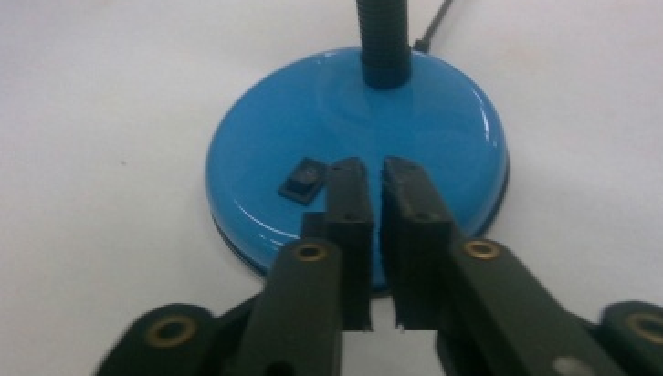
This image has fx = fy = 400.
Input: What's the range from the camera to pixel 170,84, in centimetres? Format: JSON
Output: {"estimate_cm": 26.3}
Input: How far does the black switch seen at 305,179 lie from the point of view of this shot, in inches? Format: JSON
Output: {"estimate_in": 6.2}
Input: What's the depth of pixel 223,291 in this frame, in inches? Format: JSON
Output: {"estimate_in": 6.5}
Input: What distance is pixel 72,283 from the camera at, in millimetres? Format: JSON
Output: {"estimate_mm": 179}
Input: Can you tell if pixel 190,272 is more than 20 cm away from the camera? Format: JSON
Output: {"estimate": false}
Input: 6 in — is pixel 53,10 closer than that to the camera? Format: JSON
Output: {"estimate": false}
